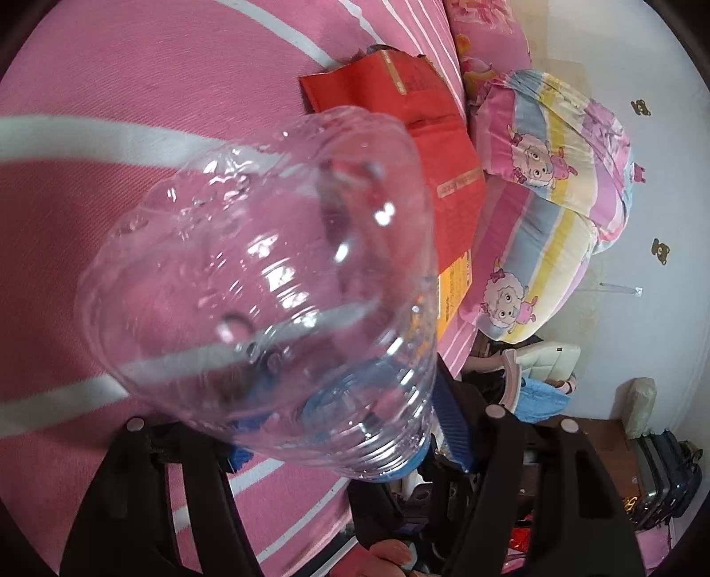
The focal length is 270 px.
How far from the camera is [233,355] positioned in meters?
0.068

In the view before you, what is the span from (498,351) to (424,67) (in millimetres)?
1151

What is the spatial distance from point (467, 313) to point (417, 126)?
18.39 inches

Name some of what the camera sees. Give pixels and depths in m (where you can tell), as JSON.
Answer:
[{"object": "red bag", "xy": [413, 147], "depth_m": 0.104}, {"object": "chair", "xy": [546, 369], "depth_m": 1.007}, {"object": "clear plastic bottle", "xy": [275, 289]}]

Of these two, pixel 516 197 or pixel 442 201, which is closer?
pixel 442 201

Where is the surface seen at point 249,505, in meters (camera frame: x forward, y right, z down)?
(0.093, -0.049, 0.103)

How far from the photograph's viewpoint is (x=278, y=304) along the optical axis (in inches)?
2.91

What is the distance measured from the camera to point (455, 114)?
0.124 metres

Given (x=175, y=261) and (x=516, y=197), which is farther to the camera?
(x=516, y=197)

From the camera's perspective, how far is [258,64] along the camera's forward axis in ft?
0.227

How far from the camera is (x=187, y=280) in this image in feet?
0.209

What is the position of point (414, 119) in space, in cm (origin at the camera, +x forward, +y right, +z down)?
(10.6, 2.8, -7.8)

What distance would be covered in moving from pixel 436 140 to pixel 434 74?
53 mm

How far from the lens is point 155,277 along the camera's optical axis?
57 millimetres

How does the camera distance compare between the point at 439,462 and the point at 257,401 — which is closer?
the point at 257,401

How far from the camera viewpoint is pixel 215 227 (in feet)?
0.224

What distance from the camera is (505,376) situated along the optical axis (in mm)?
883

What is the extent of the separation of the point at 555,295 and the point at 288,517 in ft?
1.815
